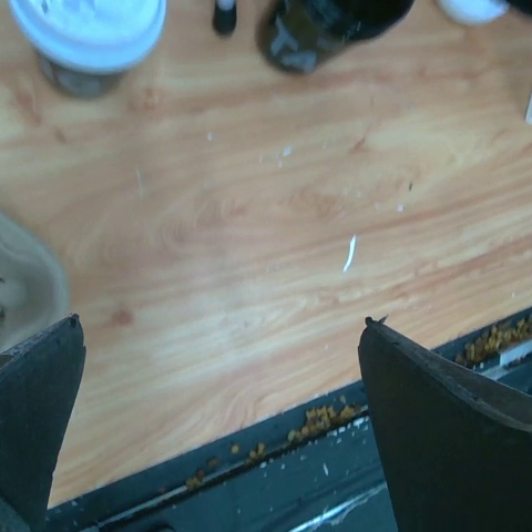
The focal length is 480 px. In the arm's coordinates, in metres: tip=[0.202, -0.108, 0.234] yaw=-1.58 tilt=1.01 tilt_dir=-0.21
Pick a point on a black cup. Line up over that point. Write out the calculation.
Black cup: at (309, 28)
Going straight down, the gripper lands at: (126, 318)
Offset right in the picture ≈ 0.107 m
Offset up in the picture ≈ 0.203 m
Picture right, in the arm's axes = (cos(yaw), sin(yaw)) = (cos(-1.58), sin(-1.58)) = (-0.009, -1.000)
Picture up, in the arm's axes = (-sin(yaw), cos(yaw)) = (1.000, -0.009)
Move = offset right × picture right + offset up × picture up = 0.107 × (-0.009, -1.000) + 0.203 × (1.000, -0.009) = (0.202, -0.109) m
Goal = tip + move = (0.202, -0.108) + (0.202, -0.109) = (0.404, -0.217) m
Distance to move = √(0.202² + (-0.109)²) = 0.230 m
Lined up already (within 0.02 m)? 0.230 ≥ 0.02, so no
